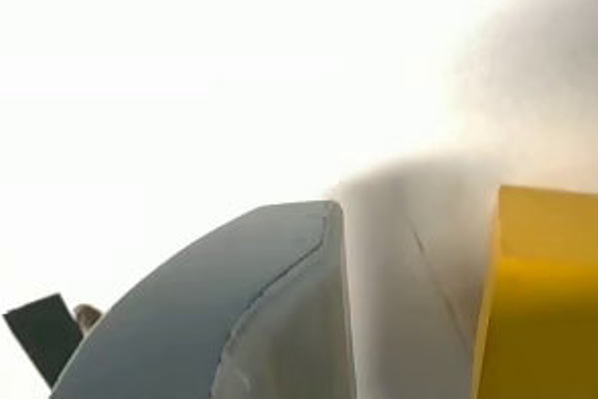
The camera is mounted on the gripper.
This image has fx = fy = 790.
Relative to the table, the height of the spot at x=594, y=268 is 39mm.
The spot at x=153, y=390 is 100mm above the table.
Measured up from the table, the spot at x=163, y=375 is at 98mm.
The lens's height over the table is 165mm.
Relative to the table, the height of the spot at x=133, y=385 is 99mm.
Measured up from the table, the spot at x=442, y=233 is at 0mm.
